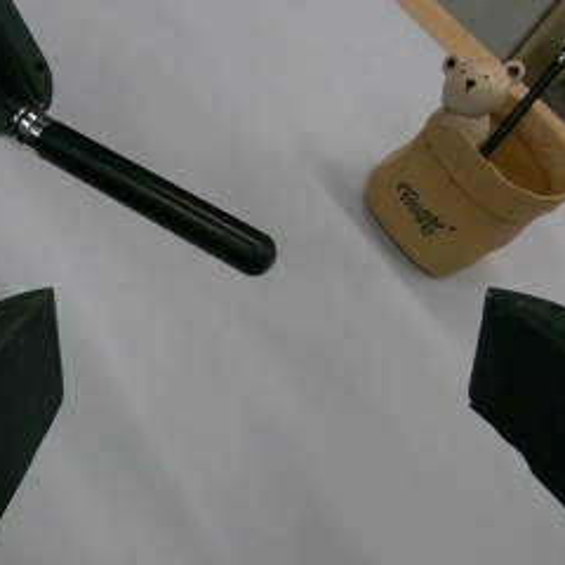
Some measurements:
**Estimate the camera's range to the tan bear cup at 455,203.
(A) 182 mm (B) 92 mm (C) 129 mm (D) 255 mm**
(D)

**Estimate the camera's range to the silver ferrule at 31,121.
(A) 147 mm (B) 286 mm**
(A)

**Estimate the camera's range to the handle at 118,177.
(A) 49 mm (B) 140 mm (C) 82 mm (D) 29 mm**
(B)

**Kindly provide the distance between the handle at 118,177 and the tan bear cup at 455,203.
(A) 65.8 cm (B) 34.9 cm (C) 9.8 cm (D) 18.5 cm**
(D)

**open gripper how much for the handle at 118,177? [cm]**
1.1 cm

